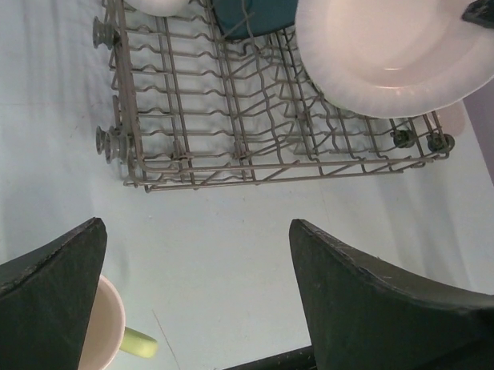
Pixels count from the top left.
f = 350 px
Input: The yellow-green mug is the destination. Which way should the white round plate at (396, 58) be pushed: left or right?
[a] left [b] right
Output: a
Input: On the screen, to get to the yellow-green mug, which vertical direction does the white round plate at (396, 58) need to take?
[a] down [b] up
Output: a
